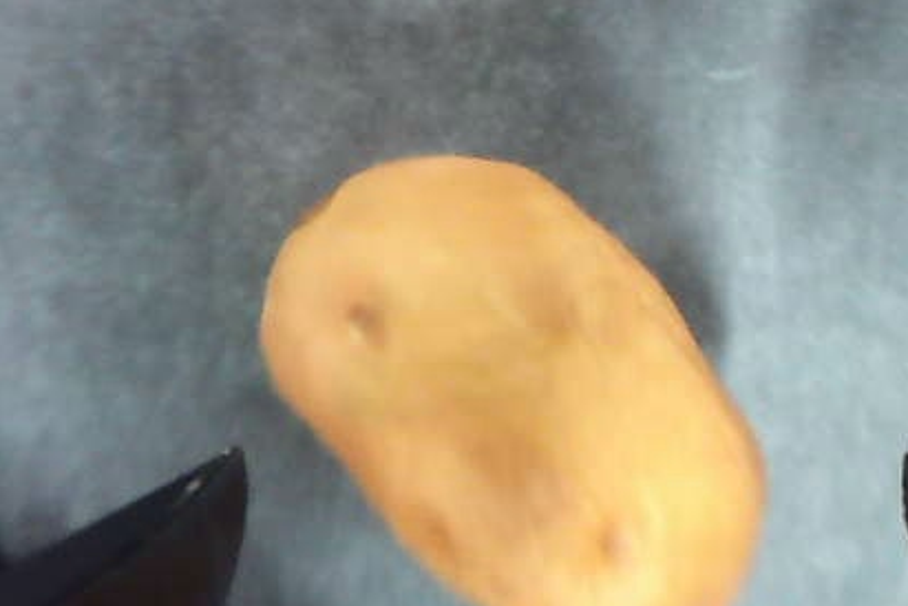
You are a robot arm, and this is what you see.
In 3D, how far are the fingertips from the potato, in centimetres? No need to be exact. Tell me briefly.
The fingertips are 2 centimetres from the potato.
